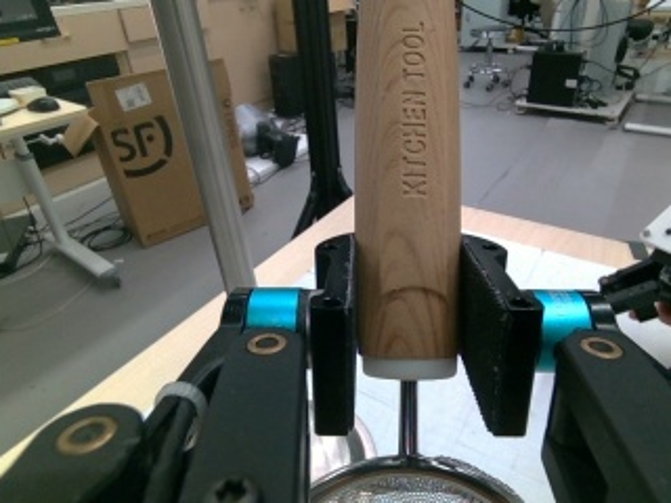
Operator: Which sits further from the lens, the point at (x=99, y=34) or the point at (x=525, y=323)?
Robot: point at (x=99, y=34)
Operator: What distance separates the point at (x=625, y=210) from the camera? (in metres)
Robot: 1.96
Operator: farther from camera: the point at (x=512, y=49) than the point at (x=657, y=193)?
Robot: Yes
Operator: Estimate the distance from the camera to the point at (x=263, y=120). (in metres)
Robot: 2.61
